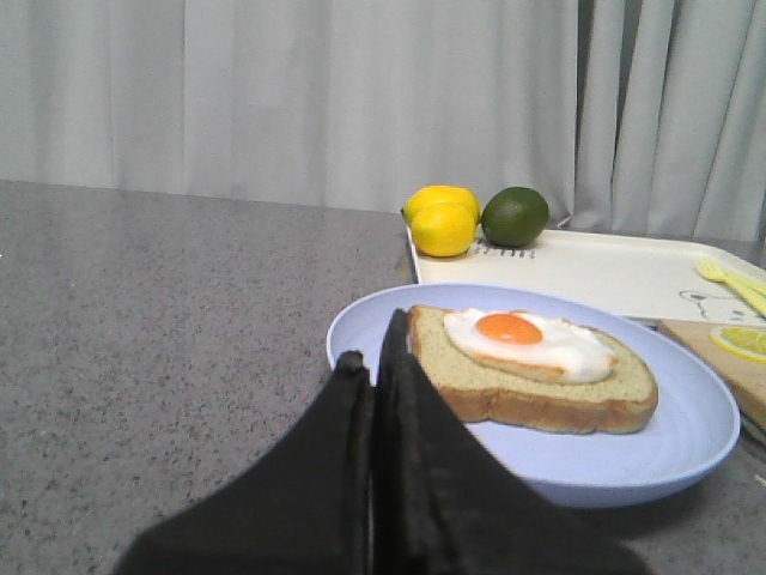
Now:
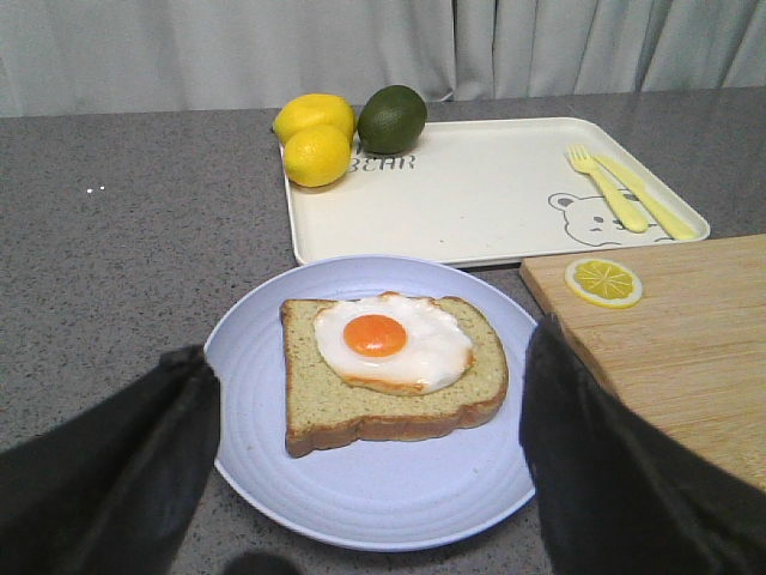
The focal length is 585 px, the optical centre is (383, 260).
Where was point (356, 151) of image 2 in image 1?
[477, 242]
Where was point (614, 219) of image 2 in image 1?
[756, 315]
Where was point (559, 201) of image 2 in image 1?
[692, 296]
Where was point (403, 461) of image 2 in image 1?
[540, 447]
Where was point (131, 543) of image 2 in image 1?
on the gripper
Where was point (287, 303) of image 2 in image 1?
[416, 307]
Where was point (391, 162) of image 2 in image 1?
[512, 252]
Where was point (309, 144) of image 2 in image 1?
[438, 213]
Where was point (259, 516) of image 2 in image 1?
hidden
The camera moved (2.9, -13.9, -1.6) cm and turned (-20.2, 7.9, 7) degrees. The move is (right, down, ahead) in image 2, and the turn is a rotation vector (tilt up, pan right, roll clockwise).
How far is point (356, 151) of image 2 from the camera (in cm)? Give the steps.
In image 1: (477, 242)
Lens distortion: small
With the camera's turn undone = (477, 242) rotated by (20.2, -7.9, -7) degrees = (383, 19)
Disparity in y = 19 - 151 = -132 px
Pixels from centre = 19 - 260 = -241 px
Depth = (focal length * move down - pixels from centre * move ahead) / disparity = (585 * (-13.9) - (-241) * (-1.6)) / (-132) = (-8131.5 - 385.6) / (-132) = -8517.1 / (-132) = 64.5 cm
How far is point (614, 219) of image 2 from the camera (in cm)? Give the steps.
In image 1: (756, 315)
Lens distortion: small
With the camera's turn undone = (756, 315) rotated by (20.2, -7.9, -7) degrees = (655, 68)
Disparity in y = 68 - 219 = -151 px
Pixels from centre = 68 - 260 = -192 px
Depth = (focal length * move down - pixels from centre * move ahead) / disparity = (585 * (-13.9) - (-192) * (-1.6)) / (-151) = (-8131.5 - 307.2) / (-151) = -8438.7 / (-151) = 55.9 cm
